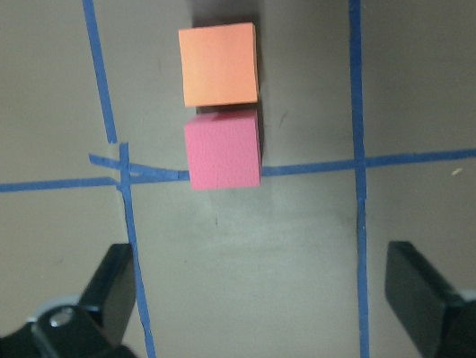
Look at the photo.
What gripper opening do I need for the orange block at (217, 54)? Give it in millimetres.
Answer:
58 millimetres
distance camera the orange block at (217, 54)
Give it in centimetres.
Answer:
33.0 centimetres
